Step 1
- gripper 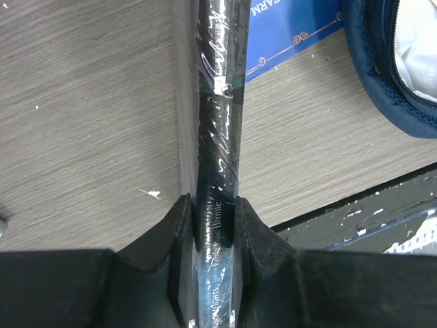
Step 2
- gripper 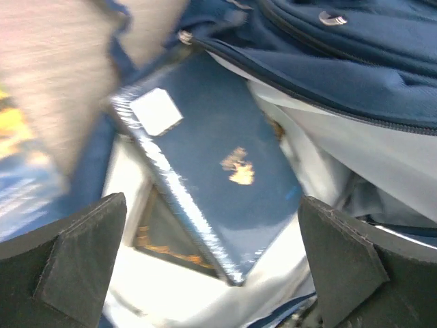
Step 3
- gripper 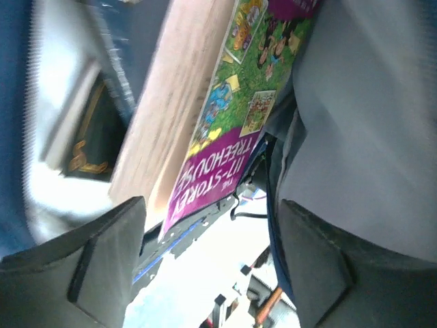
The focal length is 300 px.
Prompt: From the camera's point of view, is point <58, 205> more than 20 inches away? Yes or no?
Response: No

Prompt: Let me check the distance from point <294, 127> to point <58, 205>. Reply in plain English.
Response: About 8.0 inches, straight-line.

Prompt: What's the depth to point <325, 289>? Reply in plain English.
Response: Point <325, 289> sits about 3.2 inches away.

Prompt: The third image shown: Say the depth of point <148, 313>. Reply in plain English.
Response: It's about 19.3 inches away.

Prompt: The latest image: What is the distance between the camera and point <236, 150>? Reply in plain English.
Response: 10.3 inches or so.

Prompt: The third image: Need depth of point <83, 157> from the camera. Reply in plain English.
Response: Somewhere near 7.2 inches.

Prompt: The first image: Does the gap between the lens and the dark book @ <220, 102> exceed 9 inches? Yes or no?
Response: No

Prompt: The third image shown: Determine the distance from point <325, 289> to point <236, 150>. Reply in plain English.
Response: roughly 7.4 inches

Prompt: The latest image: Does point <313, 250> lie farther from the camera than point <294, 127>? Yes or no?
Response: No

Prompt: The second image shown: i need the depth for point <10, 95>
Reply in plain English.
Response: Somewhere near 10.3 inches.

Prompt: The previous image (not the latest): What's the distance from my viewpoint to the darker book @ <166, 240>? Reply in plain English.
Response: Close to 11.1 inches.

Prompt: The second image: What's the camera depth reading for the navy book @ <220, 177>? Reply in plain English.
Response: The camera is 11.9 inches from the navy book @ <220, 177>.

